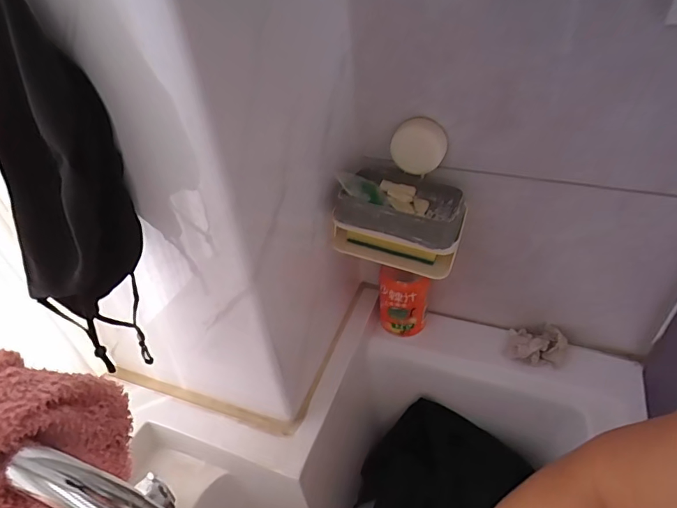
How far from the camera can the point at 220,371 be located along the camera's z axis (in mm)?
537

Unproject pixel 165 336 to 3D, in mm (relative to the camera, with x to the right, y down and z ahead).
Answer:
(-215, 103, 554)

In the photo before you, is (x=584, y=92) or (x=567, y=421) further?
(x=567, y=421)

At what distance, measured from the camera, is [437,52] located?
1.219 feet

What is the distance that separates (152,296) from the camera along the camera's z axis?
0.543 meters

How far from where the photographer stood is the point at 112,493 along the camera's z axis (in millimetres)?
217

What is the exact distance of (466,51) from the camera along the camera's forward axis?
1.199 feet

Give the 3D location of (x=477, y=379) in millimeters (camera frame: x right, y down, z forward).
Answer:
(174, 157, 554)

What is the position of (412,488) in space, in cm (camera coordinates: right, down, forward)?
(9.3, 29.4, 55.8)

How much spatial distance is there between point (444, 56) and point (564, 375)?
39.0cm

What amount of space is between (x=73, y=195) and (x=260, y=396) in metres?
0.313

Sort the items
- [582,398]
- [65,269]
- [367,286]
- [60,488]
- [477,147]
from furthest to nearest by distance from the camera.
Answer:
1. [367,286]
2. [582,398]
3. [477,147]
4. [65,269]
5. [60,488]

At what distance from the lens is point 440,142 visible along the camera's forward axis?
44.4 centimetres

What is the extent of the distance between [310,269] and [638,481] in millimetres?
350

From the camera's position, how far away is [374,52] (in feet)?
1.368

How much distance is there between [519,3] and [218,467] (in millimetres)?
517

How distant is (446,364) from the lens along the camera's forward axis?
0.566 metres

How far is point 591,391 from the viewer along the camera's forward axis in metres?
0.511

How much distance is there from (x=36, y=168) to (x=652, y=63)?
0.452 m

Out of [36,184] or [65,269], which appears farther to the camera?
[65,269]

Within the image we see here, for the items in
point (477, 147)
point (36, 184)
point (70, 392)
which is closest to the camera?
point (70, 392)

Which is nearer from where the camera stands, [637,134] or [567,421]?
[637,134]
